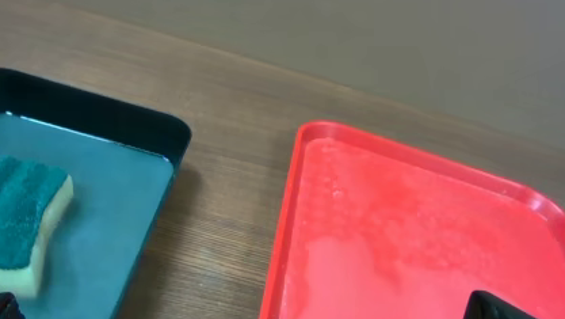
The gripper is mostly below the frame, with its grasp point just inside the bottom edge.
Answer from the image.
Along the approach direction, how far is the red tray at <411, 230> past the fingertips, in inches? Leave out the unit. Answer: 10.1
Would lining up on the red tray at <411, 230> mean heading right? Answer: Yep.
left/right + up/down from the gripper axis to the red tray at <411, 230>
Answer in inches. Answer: 5.9 to the right and 6.2 down
